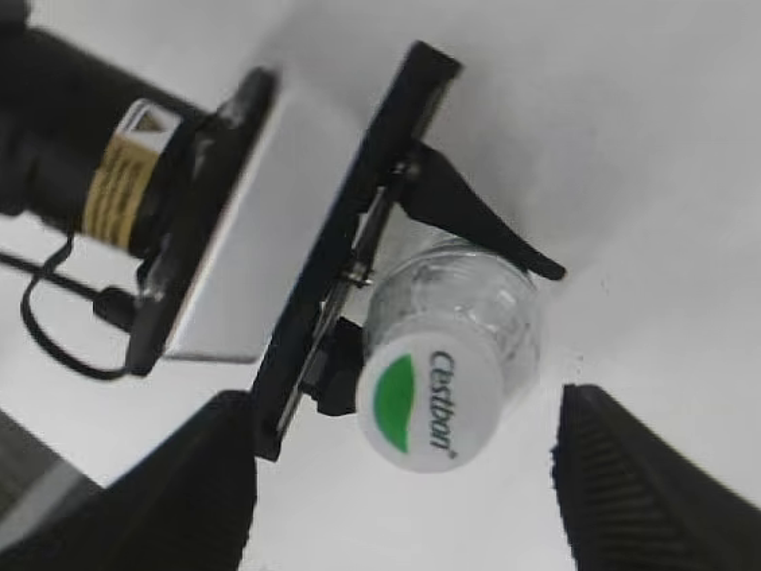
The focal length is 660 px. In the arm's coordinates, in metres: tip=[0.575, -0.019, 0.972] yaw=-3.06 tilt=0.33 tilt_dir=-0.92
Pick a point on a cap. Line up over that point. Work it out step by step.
Cap: at (427, 401)
Going straight down, the gripper lands at: (422, 405)
Offset right in the picture ≈ 0.001 m
Offset up in the picture ≈ 0.001 m
Picture right, in the arm's axes = (cos(yaw), sin(yaw)) = (cos(-3.06), sin(-3.06)) = (-0.997, -0.082)
Picture up, in the arm's axes = (-sin(yaw), cos(yaw)) = (0.082, -0.997)
Move = offset right × picture right + offset up × picture up = 0.001 × (-0.997, -0.082) + 0.001 × (0.082, -0.997) = (-0.001, -0.001) m
Target = tip + move = (0.575, -0.019) + (-0.001, -0.001) = (0.574, -0.020) m
Length of the move = √((-0.001)² + (-0.001)²) = 0.001 m
Lined up already (within 0.02 m)? 0.001 < 0.02, so yes
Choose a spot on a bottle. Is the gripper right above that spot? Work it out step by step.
Bottle: at (478, 303)
Going straight down, the gripper lands at: (422, 405)
Offset right in the picture ≈ 0.008 m
Offset up in the picture ≈ 0.013 m
Picture right, in the arm's axes = (cos(yaw), sin(yaw)) = (cos(-3.06), sin(-3.06)) = (-0.997, -0.082)
Picture up, in the arm's axes = (-sin(yaw), cos(yaw)) = (0.082, -0.997)
Move = offset right × picture right + offset up × picture up = 0.008 × (-0.997, -0.082) + 0.013 × (0.082, -0.997) = (-0.007, -0.014) m
Target = tip + move = (0.575, -0.019) + (-0.007, -0.014) = (0.568, -0.033) m
Length of the move = √((-0.007)² + (-0.014)²) = 0.016 m
Lined up (within 0.02 m)? 0.016 < 0.02, so yes
